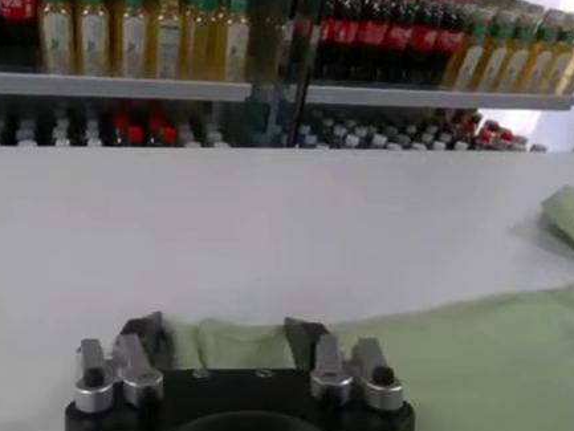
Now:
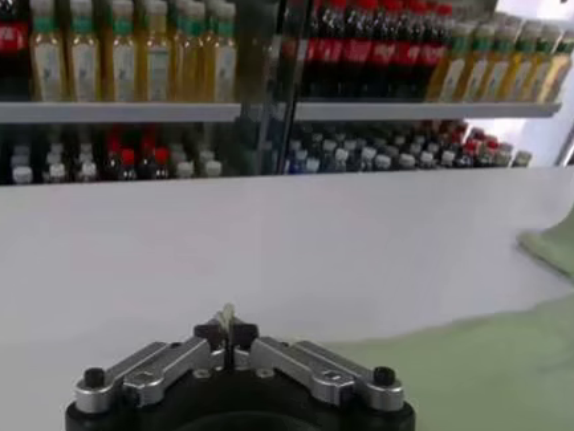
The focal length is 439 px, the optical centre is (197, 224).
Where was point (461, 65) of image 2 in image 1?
[480, 52]
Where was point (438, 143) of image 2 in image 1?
[450, 134]
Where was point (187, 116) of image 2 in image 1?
[196, 93]
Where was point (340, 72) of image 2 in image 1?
[353, 54]
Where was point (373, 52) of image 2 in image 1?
[389, 35]
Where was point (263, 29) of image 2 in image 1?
[277, 8]
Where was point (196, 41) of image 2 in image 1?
[208, 17]
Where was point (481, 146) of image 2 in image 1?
[495, 138]
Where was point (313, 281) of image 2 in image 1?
[323, 253]
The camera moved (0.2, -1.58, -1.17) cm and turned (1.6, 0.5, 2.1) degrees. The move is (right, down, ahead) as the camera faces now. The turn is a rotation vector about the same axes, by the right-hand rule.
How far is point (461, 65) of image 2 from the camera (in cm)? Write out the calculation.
Match in image 1: (480, 52)
Lens distortion: small
Without the rotation = (480, 52) rotated by (-1.6, -0.5, -2.1) degrees = (465, 57)
Shift in y = 57 - 65 = -8 px, too small to triangulate
Depth: about 110.9 cm
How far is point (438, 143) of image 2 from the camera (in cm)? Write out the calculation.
Match in image 1: (450, 134)
Lens distortion: small
Without the rotation = (450, 134) rotated by (-1.6, -0.5, -2.1) degrees = (440, 138)
Shift in y = 138 - 143 = -5 px, too small to triangulate
Depth: about 131.0 cm
